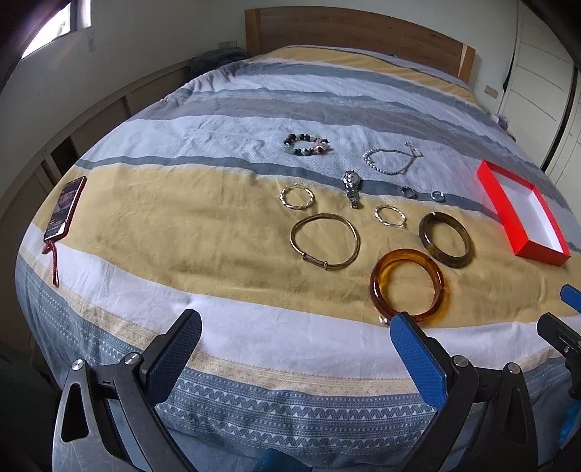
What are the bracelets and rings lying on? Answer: They are lying on the bedspread on top of the bed.
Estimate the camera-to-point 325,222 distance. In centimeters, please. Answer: 23.8 cm
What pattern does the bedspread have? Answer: Wide horizontal stripes
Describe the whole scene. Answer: A bed with a wooden headboard is covered by a bedspread, and bracelets, rings and other jewellery are spread out on it. A phone lies near the left edge and an open red box with a white interior sits on the right. Dark gripper fingers reach in from the bottom and right edges of the view.
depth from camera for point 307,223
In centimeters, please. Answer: 23.7 cm
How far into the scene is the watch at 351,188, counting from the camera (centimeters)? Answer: 27.5 cm
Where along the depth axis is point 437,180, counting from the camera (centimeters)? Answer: 28.6 cm
